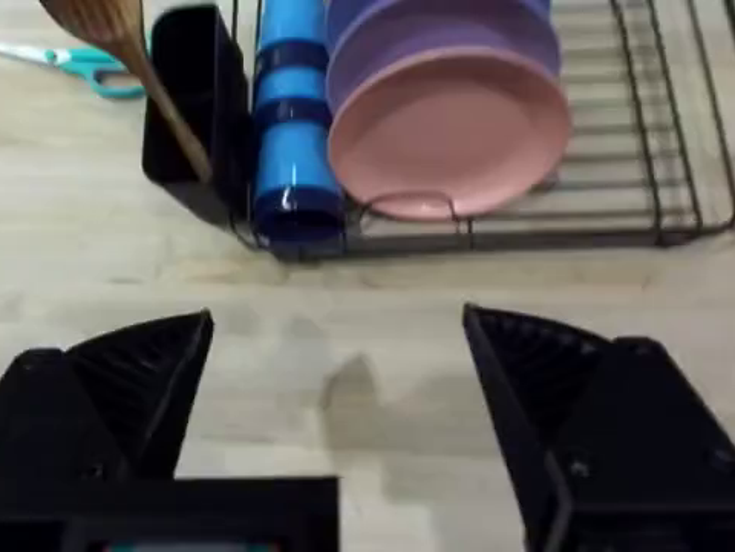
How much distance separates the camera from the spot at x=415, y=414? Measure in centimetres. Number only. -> 47.0
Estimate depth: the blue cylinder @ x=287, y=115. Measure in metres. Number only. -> 0.444
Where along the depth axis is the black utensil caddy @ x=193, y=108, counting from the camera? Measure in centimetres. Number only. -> 42.5
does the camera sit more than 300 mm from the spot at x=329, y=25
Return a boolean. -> true
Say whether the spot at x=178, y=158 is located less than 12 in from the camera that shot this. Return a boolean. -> false
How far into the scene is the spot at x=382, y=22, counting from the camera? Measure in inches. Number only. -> 15.5
